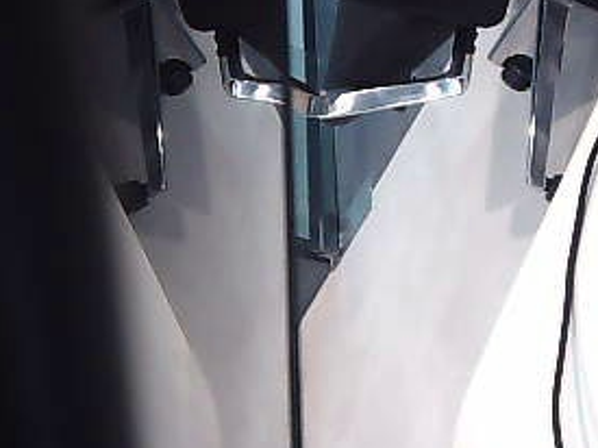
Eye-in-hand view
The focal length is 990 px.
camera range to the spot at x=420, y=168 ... 7.9 feet
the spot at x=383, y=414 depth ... 7.4 feet
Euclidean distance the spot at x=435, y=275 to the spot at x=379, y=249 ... 1.3 feet
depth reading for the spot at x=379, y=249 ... 8.4 feet
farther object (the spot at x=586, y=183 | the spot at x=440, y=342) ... the spot at x=440, y=342
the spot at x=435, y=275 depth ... 7.1 feet
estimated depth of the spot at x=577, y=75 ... 5.7 feet
